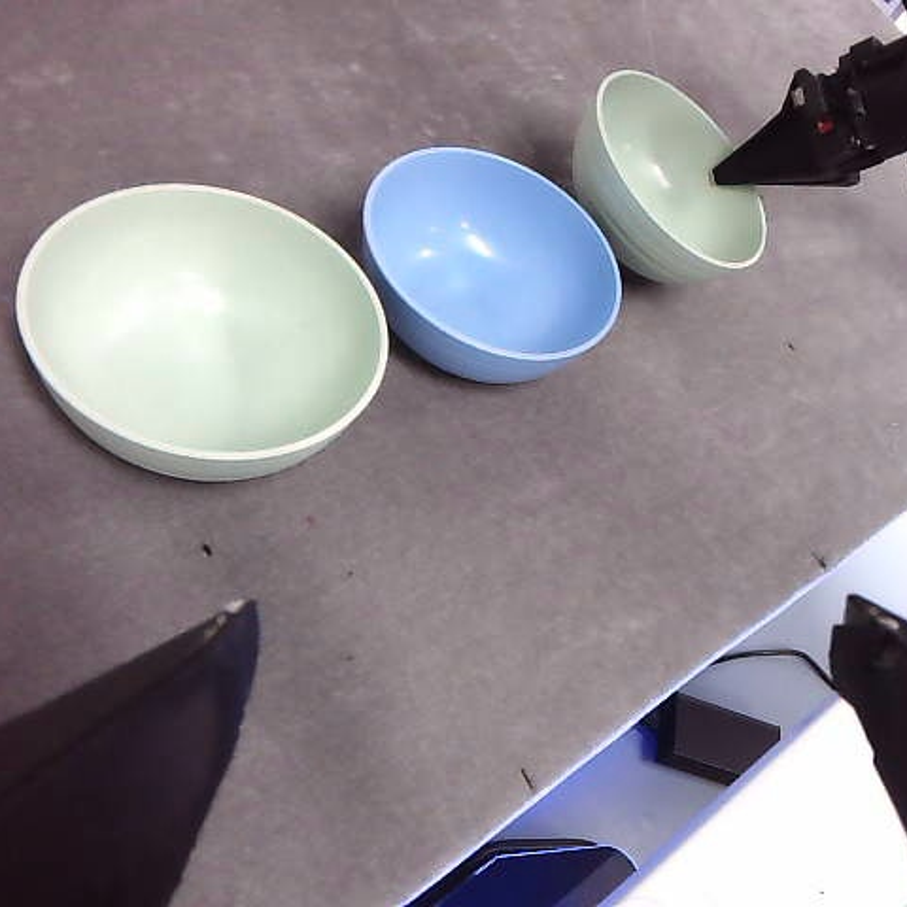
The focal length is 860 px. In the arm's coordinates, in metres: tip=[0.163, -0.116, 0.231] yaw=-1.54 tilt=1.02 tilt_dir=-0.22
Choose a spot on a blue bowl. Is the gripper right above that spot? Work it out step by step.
Blue bowl: at (496, 274)
Where the gripper would land: (307, 898)
Gap right in the picture ≈ 0.052 m
Gap up in the picture ≈ 0.316 m
Picture right, in the arm's axes = (cos(yaw), sin(yaw)) = (cos(-1.54), sin(-1.54)) = (0.031, -1.000)
Picture up, in the arm's axes = (-sin(yaw), cos(yaw)) = (1.000, 0.031)
Move = gap right · picture right + gap up · picture up = 0.052 · (0.031, -1.000) + 0.316 · (1.000, 0.031) = (0.318, -0.042) m
Target = tip + move = (0.163, -0.116) + (0.318, -0.042) = (0.481, -0.158) m
Length of the move = √(0.318² + (-0.042)²) = 0.321 m
Lined up (within 0.02 m)? 0.321 ≥ 0.02, so no
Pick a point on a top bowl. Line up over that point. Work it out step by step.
Top bowl: at (203, 331)
Where the gripper would land: (307, 898)
Gap right in the picture ≈ -0.085 m
Gap up in the picture ≈ 0.227 m
Picture right, in the arm's axes = (cos(yaw), sin(yaw)) = (cos(-1.54), sin(-1.54)) = (0.031, -1.000)
Picture up, in the arm's axes = (-sin(yaw), cos(yaw)) = (1.000, 0.031)
Move = gap right · picture right + gap up · picture up = -0.085 · (0.031, -1.000) + 0.227 · (1.000, 0.031) = (0.224, 0.092) m
Target = tip + move = (0.163, -0.116) + (0.224, 0.092) = (0.387, -0.024) m
Length of the move = √(0.224² + 0.092²) = 0.242 m
Lined up before moving (within 0.02 m)? 0.242 ≥ 0.02, so no
